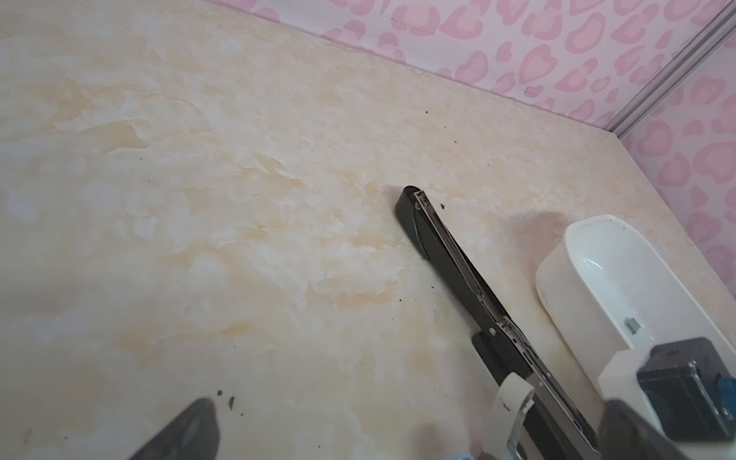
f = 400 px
Relative to the camera, is pixel (363, 359) nearer than pixel (362, 161)? Return a boolean.
true
Let me know how far beyond pixel (649, 382) pixel (430, 252) sits along the viewing direction. In inches, please.
about 7.9 in
Determine whether pixel (39, 227) is positioned at a distance of less than 20 in from the camera. Return a boolean.
true
Pixel (282, 271) — depth (inches)?
about 12.3 in
From where this photo was taken, how far away is pixel (606, 292) (inches)?
about 18.2 in
Can you measure pixel (282, 271) to pixel (606, 292) (inches)?
about 15.0 in
